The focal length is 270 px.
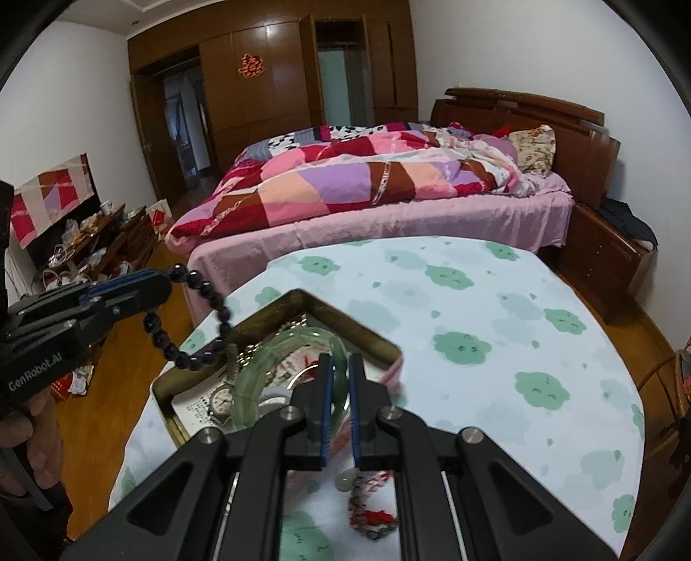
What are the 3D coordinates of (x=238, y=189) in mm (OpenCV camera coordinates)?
(-433, -460, 1034)

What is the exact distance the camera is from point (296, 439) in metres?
0.070

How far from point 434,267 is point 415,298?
71 mm

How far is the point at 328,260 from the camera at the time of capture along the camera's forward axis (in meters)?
0.397

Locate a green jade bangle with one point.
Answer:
(277,350)

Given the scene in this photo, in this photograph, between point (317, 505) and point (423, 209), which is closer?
point (317, 505)

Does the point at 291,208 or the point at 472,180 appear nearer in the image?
the point at 291,208

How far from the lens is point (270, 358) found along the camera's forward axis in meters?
0.131

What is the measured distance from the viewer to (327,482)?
174mm

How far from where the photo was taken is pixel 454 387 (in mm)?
228

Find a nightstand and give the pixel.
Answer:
(609,259)

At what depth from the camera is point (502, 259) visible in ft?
1.168

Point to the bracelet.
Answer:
(203,328)

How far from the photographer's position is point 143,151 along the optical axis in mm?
2188

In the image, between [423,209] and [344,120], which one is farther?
[344,120]

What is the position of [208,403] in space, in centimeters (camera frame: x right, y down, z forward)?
(-12.8, 10.9, 22.5)

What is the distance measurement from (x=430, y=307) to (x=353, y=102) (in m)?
3.839

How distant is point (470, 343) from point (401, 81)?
3.568 meters

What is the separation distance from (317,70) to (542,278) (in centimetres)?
301.3

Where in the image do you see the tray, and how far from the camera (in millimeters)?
(277, 307), 286 millimeters

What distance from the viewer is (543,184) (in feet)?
3.359
